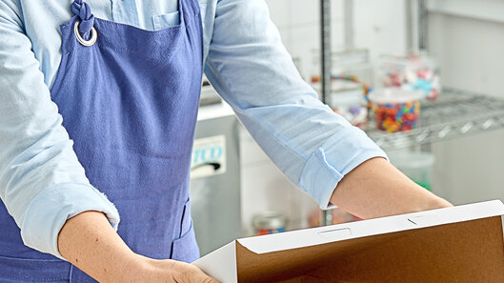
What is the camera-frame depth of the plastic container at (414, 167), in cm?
633.7
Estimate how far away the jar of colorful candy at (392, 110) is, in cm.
583.7
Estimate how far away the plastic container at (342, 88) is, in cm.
581.9
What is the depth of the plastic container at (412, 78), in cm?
585.9
